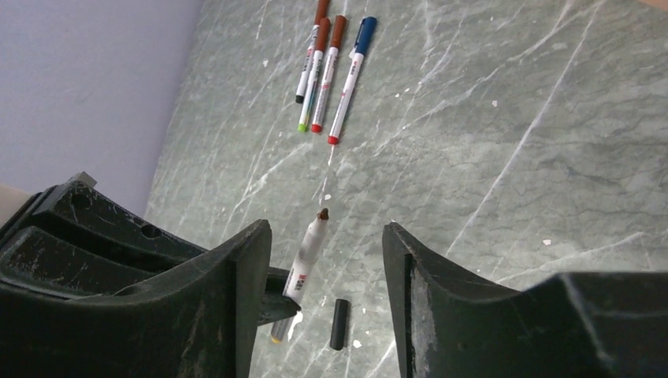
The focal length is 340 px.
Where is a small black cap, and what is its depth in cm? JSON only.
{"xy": [342, 307], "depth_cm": 30.3}
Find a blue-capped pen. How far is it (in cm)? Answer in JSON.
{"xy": [367, 27], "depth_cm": 35.8}
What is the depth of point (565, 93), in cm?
22.7
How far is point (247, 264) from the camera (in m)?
0.116
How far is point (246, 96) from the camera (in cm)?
51.5
